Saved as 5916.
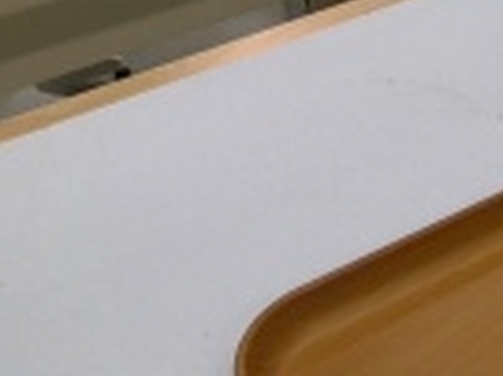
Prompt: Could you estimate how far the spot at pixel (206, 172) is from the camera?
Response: 34.5 cm

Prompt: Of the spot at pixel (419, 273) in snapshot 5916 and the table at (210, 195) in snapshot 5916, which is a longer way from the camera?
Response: The table at (210, 195) in snapshot 5916

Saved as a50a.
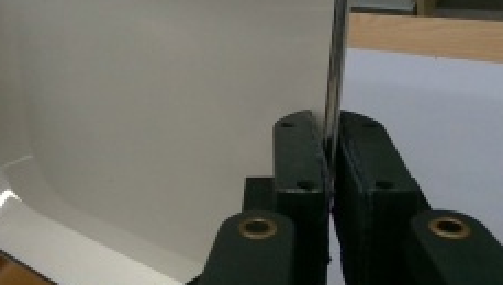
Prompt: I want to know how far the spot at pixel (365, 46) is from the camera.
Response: 44.6 cm

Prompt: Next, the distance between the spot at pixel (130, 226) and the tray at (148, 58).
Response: 6.7 cm

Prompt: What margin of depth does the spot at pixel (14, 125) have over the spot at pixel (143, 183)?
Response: 3.0 cm

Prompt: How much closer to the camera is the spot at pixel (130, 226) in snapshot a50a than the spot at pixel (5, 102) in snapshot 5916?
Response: 136.5 cm

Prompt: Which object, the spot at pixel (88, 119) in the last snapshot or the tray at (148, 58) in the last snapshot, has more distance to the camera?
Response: The spot at pixel (88, 119) in the last snapshot

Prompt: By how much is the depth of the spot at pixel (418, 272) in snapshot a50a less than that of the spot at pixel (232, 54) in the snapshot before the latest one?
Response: 46.4 cm

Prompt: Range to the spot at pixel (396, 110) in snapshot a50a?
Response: 34.0 cm

